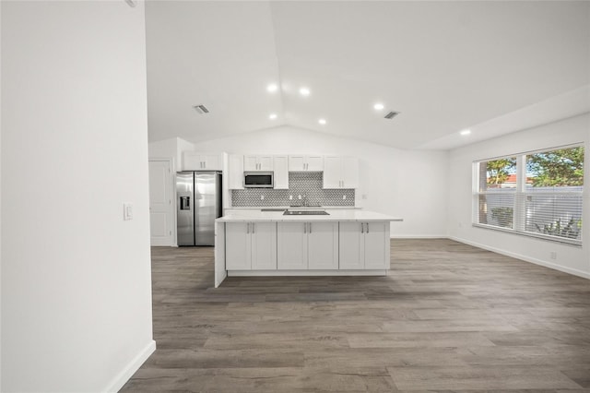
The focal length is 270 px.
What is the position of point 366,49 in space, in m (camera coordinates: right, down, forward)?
(0.75, -1.55, 2.86)

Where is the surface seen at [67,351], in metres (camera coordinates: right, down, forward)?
(-1.08, 0.74, 1.29)

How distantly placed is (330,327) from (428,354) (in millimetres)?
769

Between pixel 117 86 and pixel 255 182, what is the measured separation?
4.60 metres

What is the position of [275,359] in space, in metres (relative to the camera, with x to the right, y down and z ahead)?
(-0.14, 1.16, 1.93)

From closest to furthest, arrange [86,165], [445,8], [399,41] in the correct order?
1. [86,165]
2. [445,8]
3. [399,41]

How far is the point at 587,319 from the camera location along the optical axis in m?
2.51

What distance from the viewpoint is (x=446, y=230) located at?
6.90 metres

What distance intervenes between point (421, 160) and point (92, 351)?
7.14m

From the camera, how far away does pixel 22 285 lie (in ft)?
3.56

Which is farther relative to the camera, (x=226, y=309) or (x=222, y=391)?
(x=226, y=309)

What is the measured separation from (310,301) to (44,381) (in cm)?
219

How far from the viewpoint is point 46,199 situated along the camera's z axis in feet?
3.88

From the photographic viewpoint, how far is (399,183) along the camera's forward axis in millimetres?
6883

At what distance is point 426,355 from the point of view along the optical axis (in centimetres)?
197

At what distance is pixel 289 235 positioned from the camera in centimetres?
376

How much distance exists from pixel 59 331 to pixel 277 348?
137 centimetres

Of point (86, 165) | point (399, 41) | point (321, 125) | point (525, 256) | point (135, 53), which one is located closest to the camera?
point (86, 165)

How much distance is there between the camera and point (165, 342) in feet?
7.04

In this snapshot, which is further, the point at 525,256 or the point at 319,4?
the point at 525,256

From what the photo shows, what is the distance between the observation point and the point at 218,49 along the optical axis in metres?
3.04

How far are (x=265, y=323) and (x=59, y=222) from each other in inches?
70.0

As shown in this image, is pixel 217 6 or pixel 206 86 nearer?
pixel 217 6
